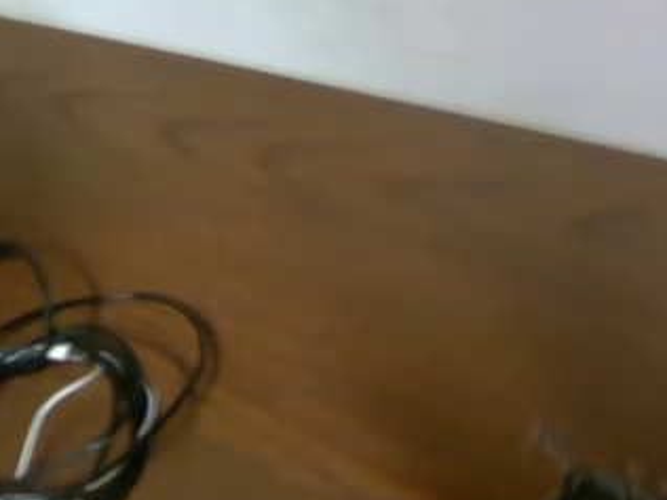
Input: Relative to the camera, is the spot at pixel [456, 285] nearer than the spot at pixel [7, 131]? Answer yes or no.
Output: yes
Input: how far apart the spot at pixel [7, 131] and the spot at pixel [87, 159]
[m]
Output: about 0.089 meters
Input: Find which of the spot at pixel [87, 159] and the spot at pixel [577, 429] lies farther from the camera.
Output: the spot at pixel [87, 159]
